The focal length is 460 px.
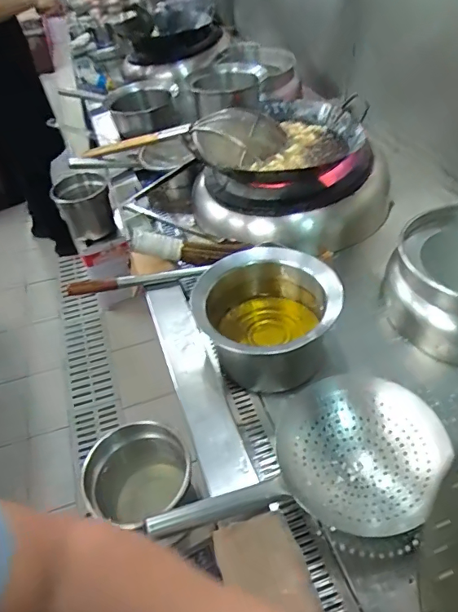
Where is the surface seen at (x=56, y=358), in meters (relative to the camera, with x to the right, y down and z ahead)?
(-0.696, 0.212, 1.866)

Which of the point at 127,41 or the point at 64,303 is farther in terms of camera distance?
the point at 64,303

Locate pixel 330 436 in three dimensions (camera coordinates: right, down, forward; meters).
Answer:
(0.168, 0.215, 0.764)

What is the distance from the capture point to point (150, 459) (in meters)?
1.111

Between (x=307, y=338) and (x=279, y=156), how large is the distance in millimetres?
583

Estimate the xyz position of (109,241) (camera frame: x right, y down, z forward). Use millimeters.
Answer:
(-464, -249, 1796)

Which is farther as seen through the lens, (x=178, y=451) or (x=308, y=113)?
(x=308, y=113)

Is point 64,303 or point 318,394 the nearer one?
point 318,394

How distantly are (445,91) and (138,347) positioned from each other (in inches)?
54.35

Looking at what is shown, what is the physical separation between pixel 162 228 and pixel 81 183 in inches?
31.19

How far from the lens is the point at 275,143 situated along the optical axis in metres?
1.251

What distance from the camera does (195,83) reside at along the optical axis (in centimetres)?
156.4

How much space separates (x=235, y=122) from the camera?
1.224 m

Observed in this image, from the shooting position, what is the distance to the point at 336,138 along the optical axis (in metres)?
1.207

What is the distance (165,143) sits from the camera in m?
1.310

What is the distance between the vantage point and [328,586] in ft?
2.118

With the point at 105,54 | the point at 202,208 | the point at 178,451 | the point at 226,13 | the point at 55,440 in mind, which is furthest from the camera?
the point at 226,13

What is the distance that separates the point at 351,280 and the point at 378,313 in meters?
0.148

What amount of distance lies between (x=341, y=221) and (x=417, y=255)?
0.716 ft

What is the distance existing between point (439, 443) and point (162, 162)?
3.626ft

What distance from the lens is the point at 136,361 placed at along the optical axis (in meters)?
1.922

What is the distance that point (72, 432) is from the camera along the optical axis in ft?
5.336

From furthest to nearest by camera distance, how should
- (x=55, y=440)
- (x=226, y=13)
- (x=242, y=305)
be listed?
(x=226, y=13), (x=55, y=440), (x=242, y=305)
